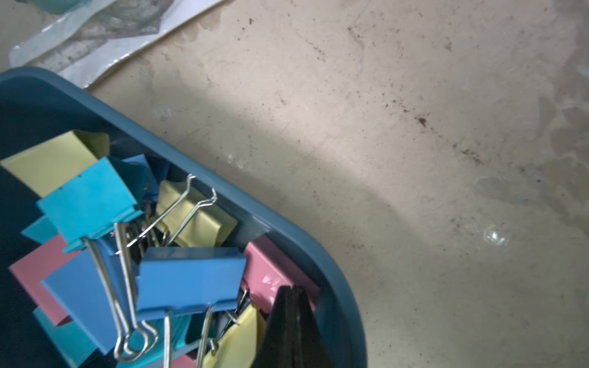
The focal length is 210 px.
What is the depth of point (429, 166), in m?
0.137
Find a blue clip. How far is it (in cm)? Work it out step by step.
Pixel: (97, 200)
Edge pixels: (82, 172), (113, 223)
Size in the image = √((113 - 82)² + (223 - 172)²) = 60 px
True size ≈ 3.2 cm
Depth = focal length · true size / size in the image = 210 · 3.2 / 60 = 11.2 cm
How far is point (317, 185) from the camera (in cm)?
14.8
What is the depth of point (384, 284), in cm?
13.4
